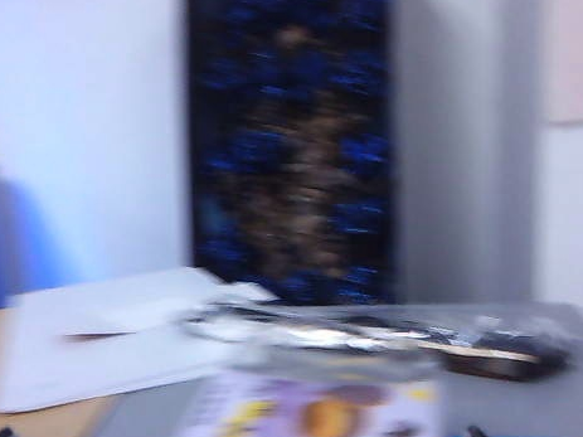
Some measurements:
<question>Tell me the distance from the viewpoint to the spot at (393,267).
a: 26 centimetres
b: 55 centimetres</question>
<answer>b: 55 centimetres</answer>
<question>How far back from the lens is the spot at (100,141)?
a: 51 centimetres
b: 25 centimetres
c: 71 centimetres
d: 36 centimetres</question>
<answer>c: 71 centimetres</answer>
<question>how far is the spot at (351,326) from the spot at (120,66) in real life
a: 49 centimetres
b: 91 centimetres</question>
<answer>a: 49 centimetres</answer>
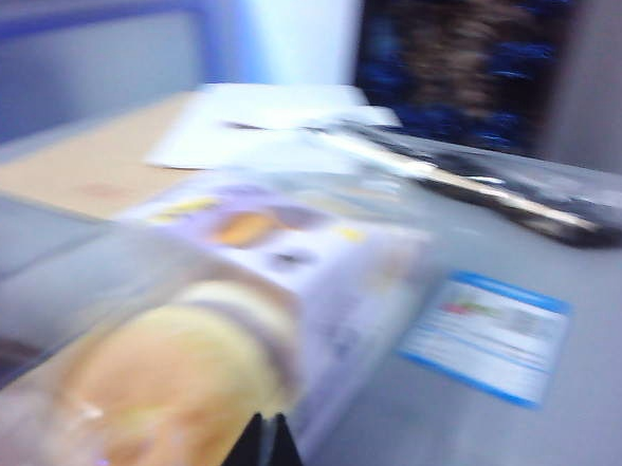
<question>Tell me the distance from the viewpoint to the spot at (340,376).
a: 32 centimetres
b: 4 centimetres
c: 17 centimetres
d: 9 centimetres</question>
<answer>c: 17 centimetres</answer>
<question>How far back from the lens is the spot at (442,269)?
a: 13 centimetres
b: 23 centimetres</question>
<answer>b: 23 centimetres</answer>
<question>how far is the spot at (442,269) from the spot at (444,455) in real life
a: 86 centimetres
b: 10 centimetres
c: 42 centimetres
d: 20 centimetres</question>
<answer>b: 10 centimetres</answer>
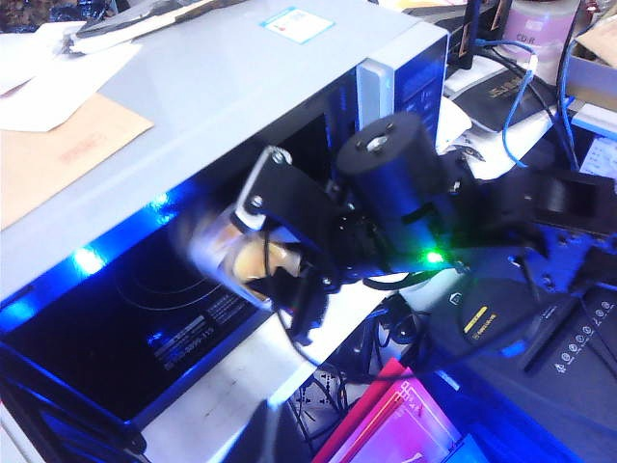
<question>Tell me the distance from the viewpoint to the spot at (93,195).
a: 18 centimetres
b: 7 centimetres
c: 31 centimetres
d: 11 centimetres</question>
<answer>c: 31 centimetres</answer>
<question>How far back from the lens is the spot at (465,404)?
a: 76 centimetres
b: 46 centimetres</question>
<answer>a: 76 centimetres</answer>
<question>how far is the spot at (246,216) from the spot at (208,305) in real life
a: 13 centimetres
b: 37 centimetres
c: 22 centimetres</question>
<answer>c: 22 centimetres</answer>
